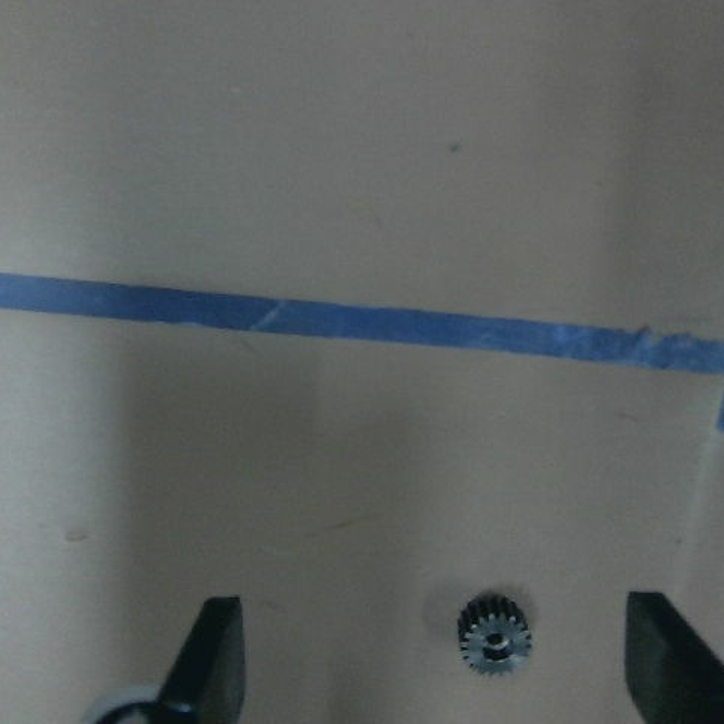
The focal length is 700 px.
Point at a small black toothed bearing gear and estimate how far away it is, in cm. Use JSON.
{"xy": [495, 632], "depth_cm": 21.2}
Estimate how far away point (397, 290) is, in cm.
19.8
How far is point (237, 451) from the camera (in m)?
0.208
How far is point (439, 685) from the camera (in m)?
0.226
